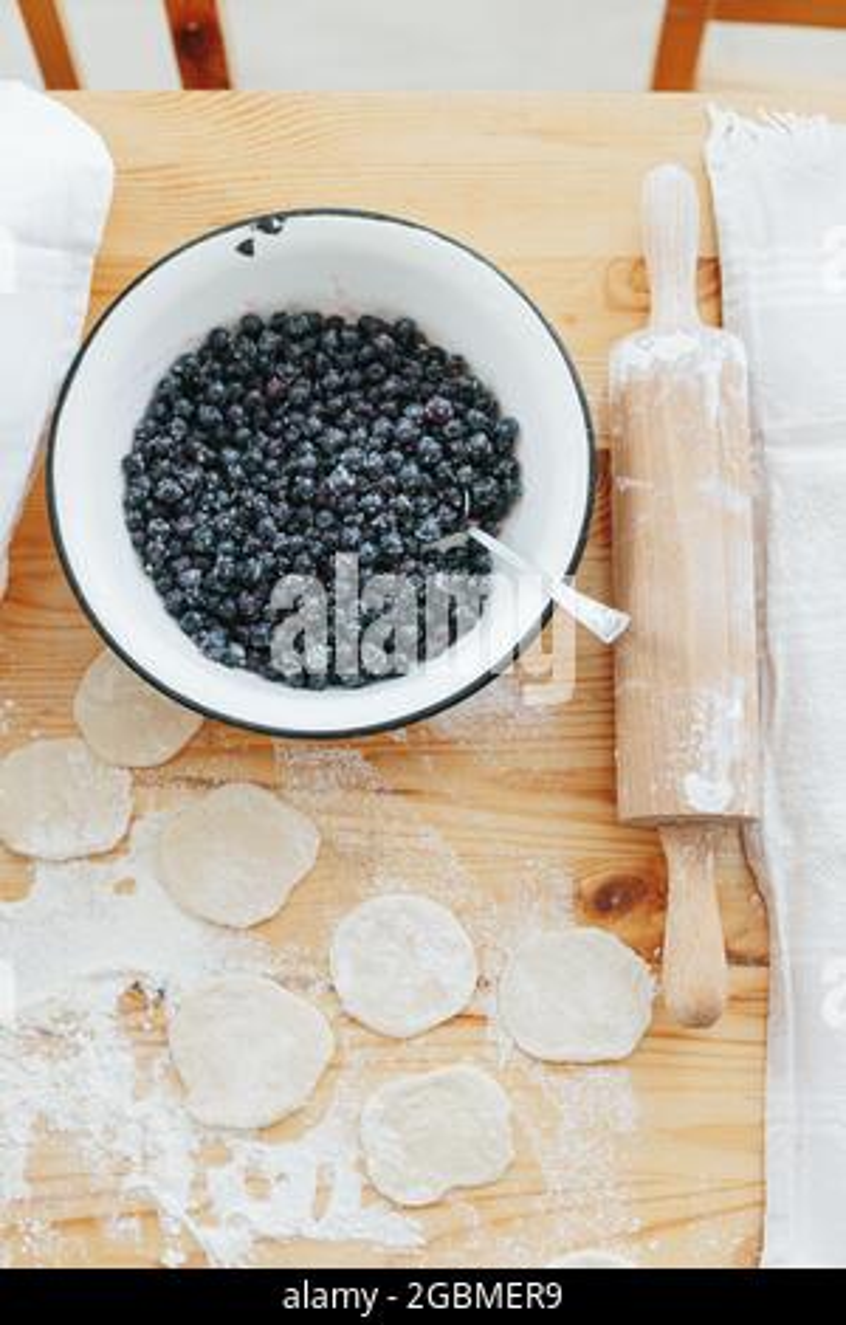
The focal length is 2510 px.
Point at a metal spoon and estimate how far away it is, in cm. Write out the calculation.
Location: (562, 593)
Endpoints: (469, 528), (621, 632)
Apparent size = √((621 − 469)² + (632 − 528)²) = 184 px
Actual size ≈ 9.0 cm
Distance from the camera = focal length × actual size ÷ apparent size = 2510 × 9.0 ÷ 184 = 122.8 cm
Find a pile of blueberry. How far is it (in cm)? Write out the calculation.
Location: (314, 483)
Endpoints: (131, 534), (517, 427)
Apparent size = √((517 − 131)² + (534 − 427)²) = 401 px
Actual size ≈ 19.8 cm
Distance from the camera = focal length × actual size ÷ apparent size = 2510 × 19.8 ÷ 401 = 123.9 cm
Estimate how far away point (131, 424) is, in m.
1.251
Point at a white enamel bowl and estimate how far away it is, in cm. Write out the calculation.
Location: (331, 286)
Endpoints: (54, 534), (568, 359)
Apparent size = √((568 − 54)² + (534 − 359)²) = 543 px
Actual size ≈ 26.6 cm
Distance from the camera = focal length × actual size ÷ apparent size = 2510 × 26.6 ÷ 543 = 123.0 cm
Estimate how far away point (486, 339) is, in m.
1.244
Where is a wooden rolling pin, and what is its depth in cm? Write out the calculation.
Location: (681, 590)
Endpoints: (672, 167), (697, 1021)
Apparent size = √((697 − 672)² + (1021 − 167)²) = 854 px
Actual size ≈ 42.1 cm
Distance from the camera = focal length × actual size ÷ apparent size = 2510 × 42.1 ÷ 854 = 123.7 cm
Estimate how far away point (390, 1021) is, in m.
1.248
